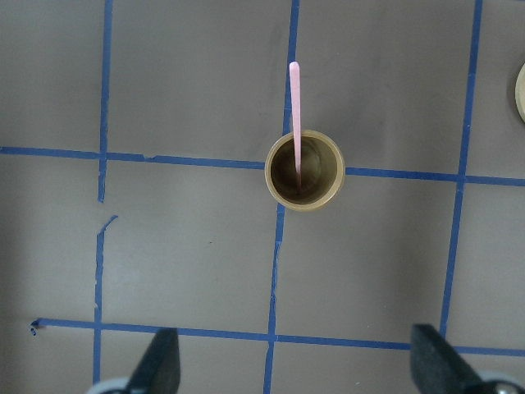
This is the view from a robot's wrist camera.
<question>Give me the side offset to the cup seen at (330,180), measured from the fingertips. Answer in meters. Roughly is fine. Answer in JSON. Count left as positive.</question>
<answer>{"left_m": -0.06}</answer>
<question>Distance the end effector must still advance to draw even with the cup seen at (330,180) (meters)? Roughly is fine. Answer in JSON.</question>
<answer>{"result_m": 0.26}</answer>
